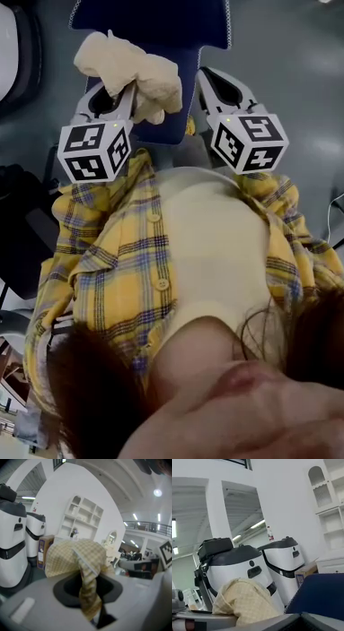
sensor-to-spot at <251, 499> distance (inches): 122.1
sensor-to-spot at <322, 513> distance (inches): 42.1
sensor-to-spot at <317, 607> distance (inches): 12.3
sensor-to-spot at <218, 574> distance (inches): 31.2
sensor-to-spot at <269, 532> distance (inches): 56.3
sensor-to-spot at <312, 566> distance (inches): 39.8
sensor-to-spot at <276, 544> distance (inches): 50.1
